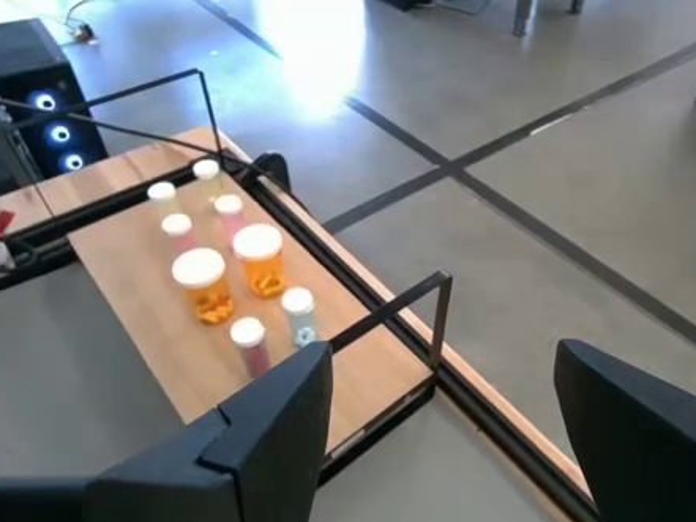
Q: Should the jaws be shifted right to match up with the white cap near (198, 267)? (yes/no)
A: no
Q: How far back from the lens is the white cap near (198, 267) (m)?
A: 0.461 metres
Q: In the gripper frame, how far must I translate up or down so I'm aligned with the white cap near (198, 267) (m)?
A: 0.093 metres down
